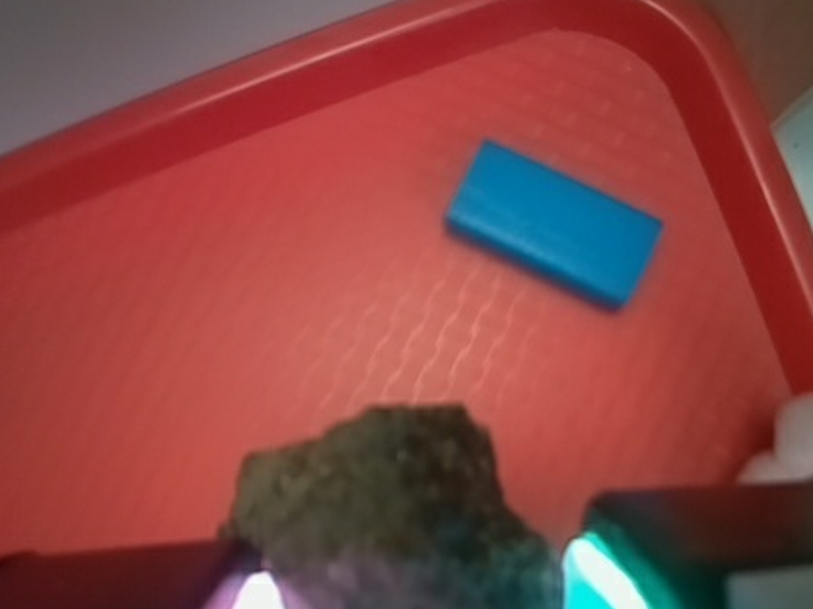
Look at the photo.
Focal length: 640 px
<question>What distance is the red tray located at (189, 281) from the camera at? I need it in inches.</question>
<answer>approximately 8.6 inches</answer>
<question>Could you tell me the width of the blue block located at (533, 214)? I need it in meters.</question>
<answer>approximately 0.031 meters</answer>
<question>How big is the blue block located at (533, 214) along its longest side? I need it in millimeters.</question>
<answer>approximately 63 millimeters</answer>
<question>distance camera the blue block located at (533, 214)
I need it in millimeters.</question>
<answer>approximately 201 millimeters</answer>
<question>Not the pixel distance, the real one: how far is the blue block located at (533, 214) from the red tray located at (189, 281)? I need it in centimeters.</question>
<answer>approximately 11.7 centimeters</answer>
